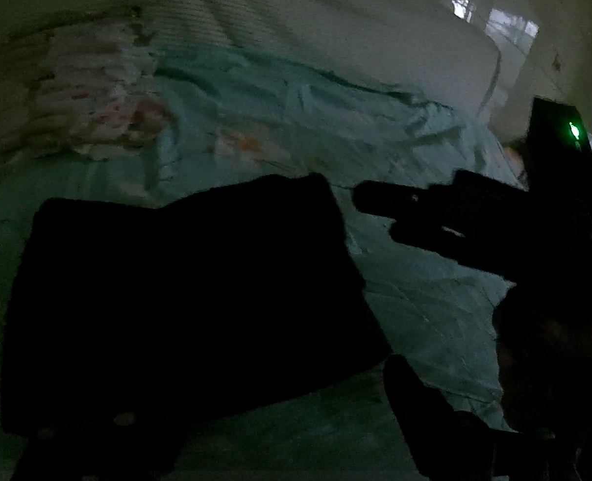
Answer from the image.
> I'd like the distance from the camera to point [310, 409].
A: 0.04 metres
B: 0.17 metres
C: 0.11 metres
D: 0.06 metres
B
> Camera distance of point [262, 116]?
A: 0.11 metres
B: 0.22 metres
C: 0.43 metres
C
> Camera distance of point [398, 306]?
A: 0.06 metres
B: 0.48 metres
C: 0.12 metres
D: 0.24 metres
D
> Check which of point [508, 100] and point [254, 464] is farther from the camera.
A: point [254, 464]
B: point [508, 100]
B
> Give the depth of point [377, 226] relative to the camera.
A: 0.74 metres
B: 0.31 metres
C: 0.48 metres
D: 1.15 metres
B
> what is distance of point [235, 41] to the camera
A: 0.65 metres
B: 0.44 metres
B
